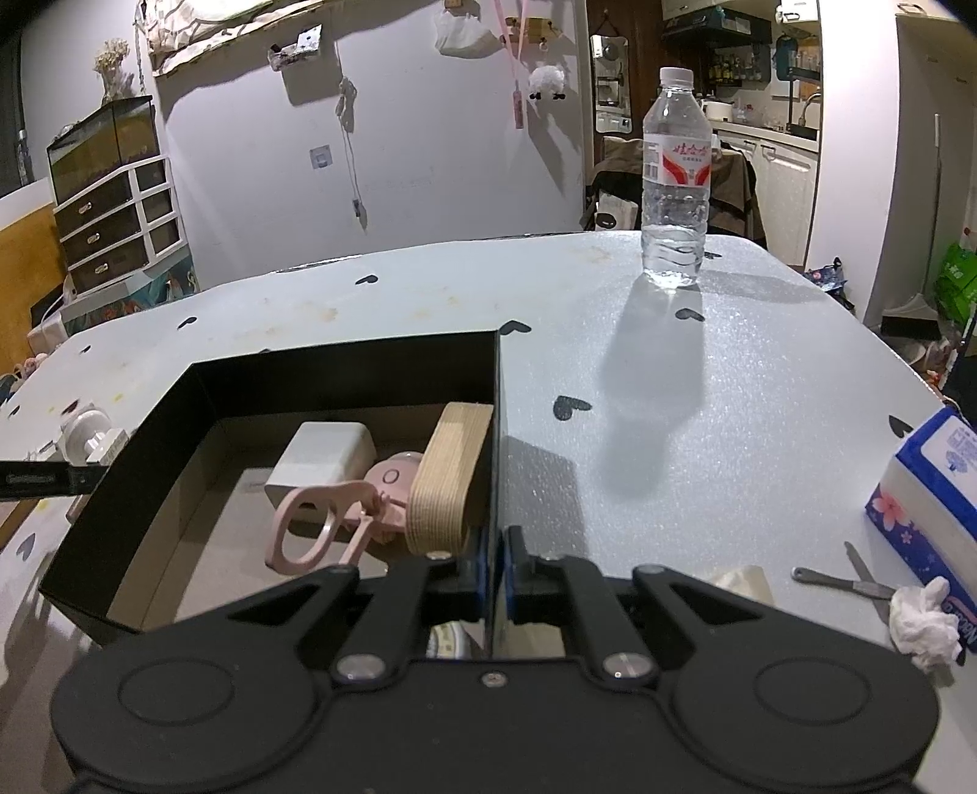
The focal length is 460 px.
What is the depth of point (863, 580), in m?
0.161
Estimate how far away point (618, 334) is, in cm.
35.2
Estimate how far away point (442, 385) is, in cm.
24.5
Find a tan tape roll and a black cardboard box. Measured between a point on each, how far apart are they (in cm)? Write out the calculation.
Tan tape roll: pixel (443, 484), depth ≈ 18.5 cm
Black cardboard box: pixel (168, 541), depth ≈ 20.1 cm
Difference in the image plane ≈ 16.9 cm
Depth difference = 20.1 - 18.5 = 1.6 cm
Distance = √(difference in the image plane² + depth difference²) = √(16.9² + 1.6²) = 17.0 cm
